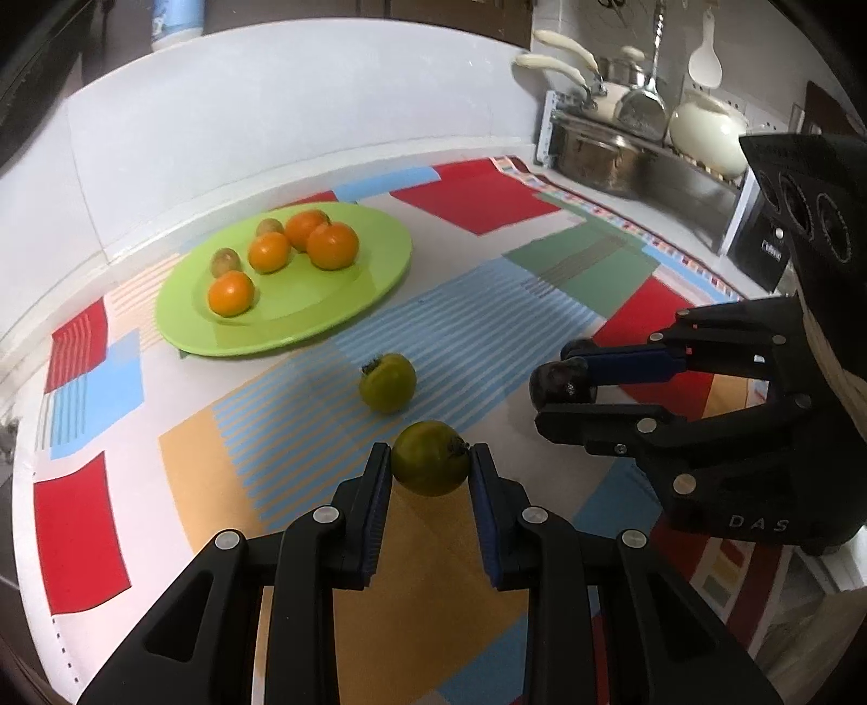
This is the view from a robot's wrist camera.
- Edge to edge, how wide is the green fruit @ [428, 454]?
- roughly 28 mm
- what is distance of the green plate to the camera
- roughly 221 mm
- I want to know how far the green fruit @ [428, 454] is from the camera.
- roughly 108 mm
